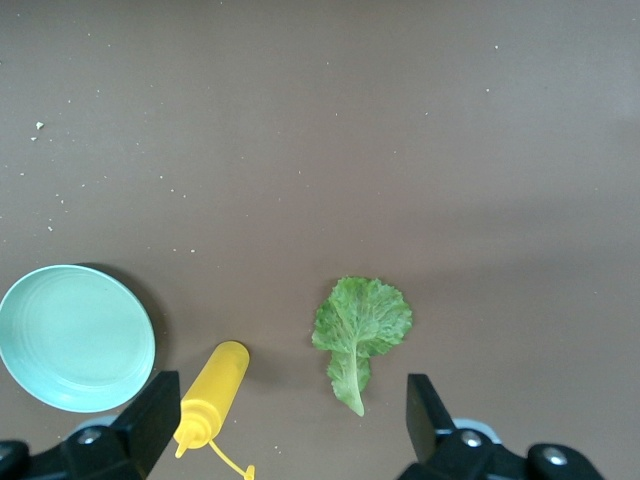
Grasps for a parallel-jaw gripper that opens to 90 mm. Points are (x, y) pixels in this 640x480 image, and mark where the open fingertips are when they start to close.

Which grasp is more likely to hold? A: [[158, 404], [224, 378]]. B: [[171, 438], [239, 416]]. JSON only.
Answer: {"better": "B", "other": "slips"}

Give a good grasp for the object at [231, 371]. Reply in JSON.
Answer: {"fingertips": [[173, 404], [231, 431]]}

